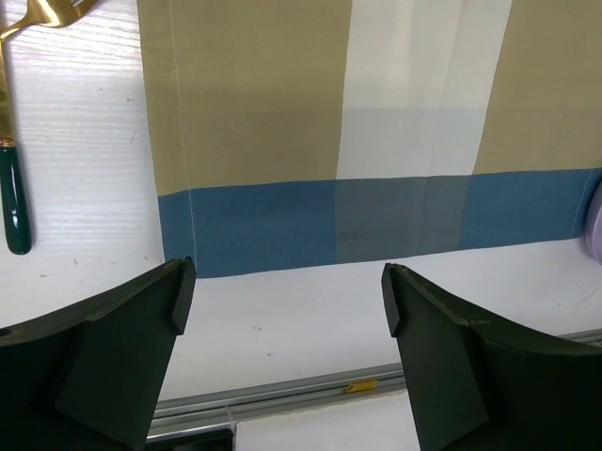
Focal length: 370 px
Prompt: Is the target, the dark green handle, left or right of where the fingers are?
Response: left

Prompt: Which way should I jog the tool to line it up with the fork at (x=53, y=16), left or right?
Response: left

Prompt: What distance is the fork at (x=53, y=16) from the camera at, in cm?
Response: 21.6 centimetres

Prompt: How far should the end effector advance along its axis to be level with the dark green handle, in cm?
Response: 8.0 centimetres

